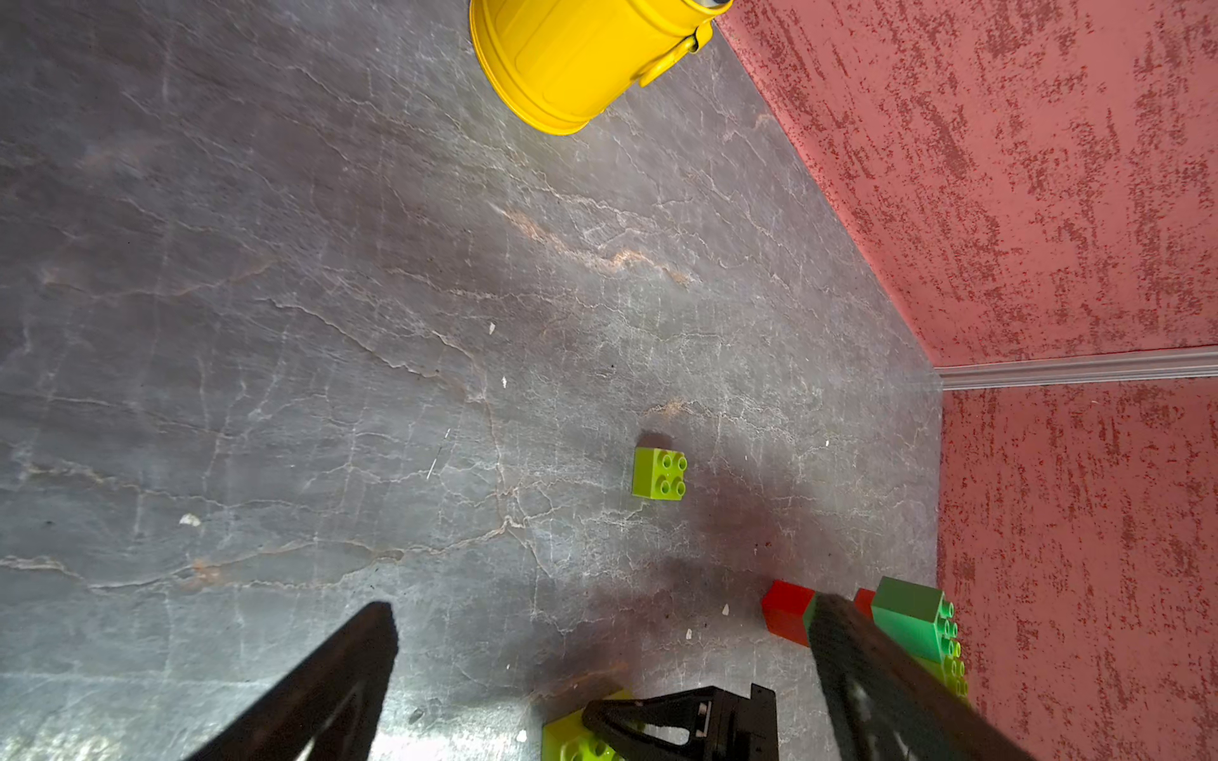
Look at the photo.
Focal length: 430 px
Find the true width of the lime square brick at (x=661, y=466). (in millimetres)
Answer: 36
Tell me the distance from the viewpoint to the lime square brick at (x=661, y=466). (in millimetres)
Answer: 287
